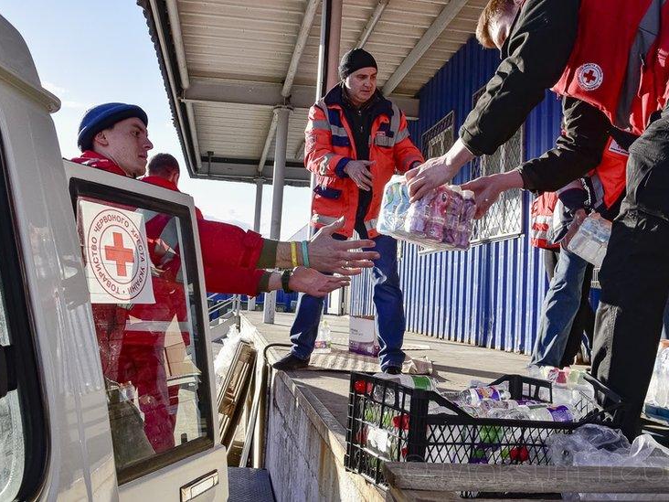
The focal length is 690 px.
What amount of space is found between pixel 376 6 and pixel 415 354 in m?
4.72

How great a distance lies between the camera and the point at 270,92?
11612mm

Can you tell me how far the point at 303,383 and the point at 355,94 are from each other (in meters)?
1.84

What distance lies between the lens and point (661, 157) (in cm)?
188

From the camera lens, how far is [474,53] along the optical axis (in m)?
9.43

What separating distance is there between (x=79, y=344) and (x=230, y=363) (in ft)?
21.0

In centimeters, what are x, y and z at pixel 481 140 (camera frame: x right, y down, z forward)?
(47, -36, 224)

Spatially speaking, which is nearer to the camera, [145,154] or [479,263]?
[145,154]

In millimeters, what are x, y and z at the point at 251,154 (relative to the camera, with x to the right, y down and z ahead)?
(-2189, -2538, 18254)

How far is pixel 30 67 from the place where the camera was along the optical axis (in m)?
1.21

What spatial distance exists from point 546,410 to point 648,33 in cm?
114

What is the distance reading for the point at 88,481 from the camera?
1243 mm

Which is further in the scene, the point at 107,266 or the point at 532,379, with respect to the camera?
the point at 532,379

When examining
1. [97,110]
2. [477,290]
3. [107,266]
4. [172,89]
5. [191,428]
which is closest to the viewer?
[107,266]

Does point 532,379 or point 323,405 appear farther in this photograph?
point 323,405

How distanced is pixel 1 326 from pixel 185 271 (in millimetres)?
1024

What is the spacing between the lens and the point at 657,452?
1.66m

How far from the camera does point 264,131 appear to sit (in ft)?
50.9

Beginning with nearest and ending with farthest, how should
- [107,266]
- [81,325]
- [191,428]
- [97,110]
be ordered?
[81,325] → [107,266] → [191,428] → [97,110]

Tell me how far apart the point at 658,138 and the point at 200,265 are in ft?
4.53

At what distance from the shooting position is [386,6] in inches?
345

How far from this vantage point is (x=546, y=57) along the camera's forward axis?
2095mm

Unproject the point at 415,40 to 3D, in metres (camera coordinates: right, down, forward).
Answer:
(1.15, -3.00, 9.88)
